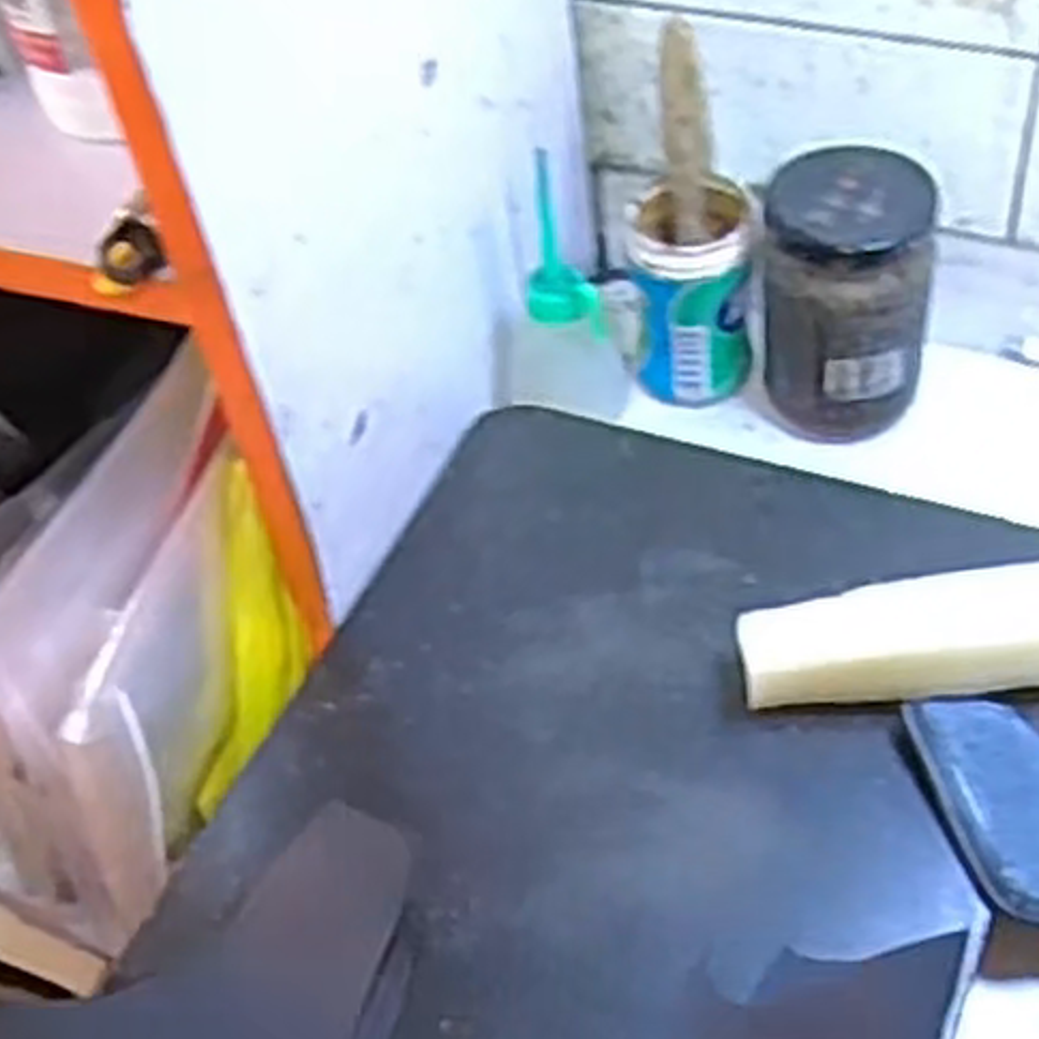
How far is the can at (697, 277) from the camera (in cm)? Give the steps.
Edge pixels: (713, 175), (710, 406)
True size ~ 9.6 cm
Size in pixels = sqrt((713 - 710)**2 + (406 - 175)**2) = 231 px
Focal length ~ 1470 px
Distance from the camera = focal length * true size / size in pixels = 1470 * 9.6 / 231 = 61.1 cm
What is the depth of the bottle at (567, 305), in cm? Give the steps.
Edge pixels: (547, 152), (516, 405)
True size ~ 10.2 cm
Size in pixels = sqrt((547 - 516)**2 + (405 - 152)**2) = 255 px
Distance from the camera = focal length * true size / size in pixels = 1470 * 10.2 / 255 = 58.8 cm
